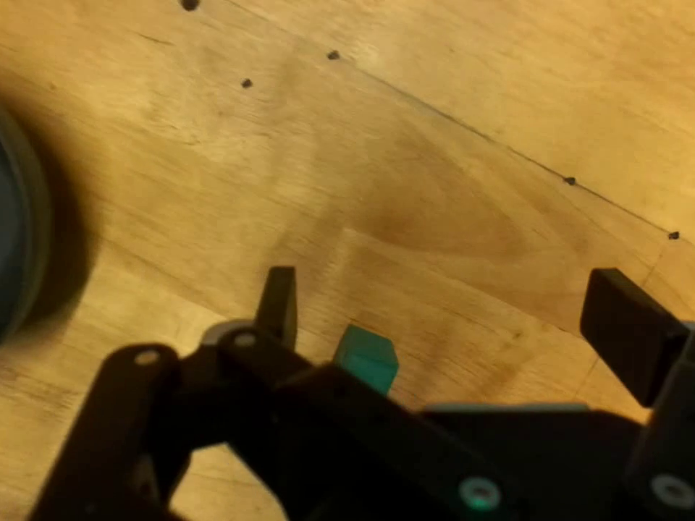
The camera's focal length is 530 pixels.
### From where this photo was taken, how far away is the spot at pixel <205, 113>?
Roughly 28.3 cm

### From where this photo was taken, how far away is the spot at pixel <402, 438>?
Roughly 7.7 cm

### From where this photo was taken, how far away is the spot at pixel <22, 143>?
Roughly 25.3 cm

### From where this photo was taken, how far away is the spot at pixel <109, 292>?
Roughly 29.3 cm

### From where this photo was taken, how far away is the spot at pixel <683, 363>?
Roughly 9.9 cm

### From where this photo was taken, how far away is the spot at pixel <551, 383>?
Roughly 30.2 cm

